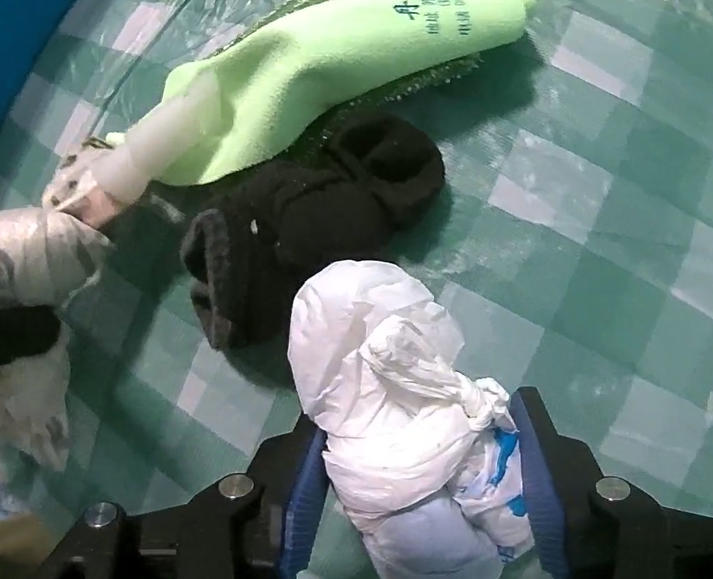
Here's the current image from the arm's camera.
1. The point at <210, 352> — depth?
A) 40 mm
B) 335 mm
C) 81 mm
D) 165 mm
D)
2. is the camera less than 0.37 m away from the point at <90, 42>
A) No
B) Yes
B)
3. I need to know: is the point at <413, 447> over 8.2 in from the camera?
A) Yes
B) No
B)
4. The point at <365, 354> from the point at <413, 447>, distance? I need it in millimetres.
22 mm
